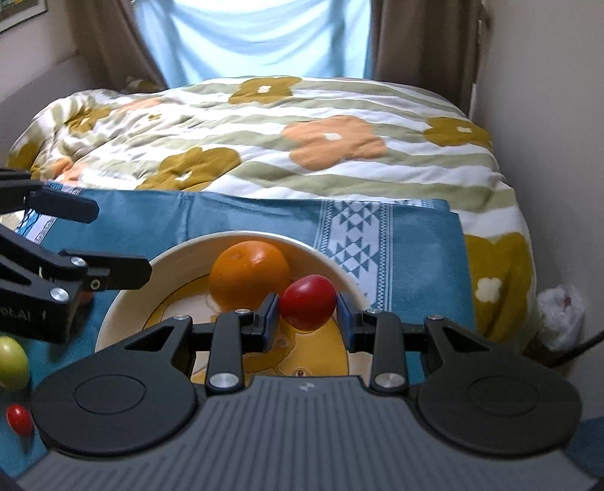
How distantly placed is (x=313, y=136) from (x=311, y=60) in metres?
0.837

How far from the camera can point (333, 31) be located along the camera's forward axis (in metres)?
1.149

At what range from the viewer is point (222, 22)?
114.2cm

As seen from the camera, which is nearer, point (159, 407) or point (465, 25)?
point (159, 407)

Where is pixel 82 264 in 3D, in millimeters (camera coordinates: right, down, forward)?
(-92, 13, 89)

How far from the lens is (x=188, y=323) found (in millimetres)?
88

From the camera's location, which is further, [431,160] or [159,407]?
[431,160]

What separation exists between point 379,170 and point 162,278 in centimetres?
55.8

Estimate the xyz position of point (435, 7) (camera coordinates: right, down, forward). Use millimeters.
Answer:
(560, -973, 819)

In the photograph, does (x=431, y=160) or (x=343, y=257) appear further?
(x=431, y=160)

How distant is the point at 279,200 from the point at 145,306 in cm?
17.2

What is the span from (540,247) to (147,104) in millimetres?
1542

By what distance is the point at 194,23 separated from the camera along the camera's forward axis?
3.756ft

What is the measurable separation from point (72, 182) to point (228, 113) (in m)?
0.635

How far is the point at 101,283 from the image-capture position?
0.099 m

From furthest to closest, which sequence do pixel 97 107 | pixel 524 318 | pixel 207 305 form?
1. pixel 97 107
2. pixel 524 318
3. pixel 207 305

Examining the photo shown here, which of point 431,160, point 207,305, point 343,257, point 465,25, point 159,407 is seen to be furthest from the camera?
point 465,25

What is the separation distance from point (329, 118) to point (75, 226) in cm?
73.5

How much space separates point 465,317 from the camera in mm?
189

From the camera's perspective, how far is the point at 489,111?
896mm

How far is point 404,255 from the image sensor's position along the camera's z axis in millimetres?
237

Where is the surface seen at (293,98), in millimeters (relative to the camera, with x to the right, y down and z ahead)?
(-42, -487, 932)

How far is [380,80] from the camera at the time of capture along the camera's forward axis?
116.8 centimetres
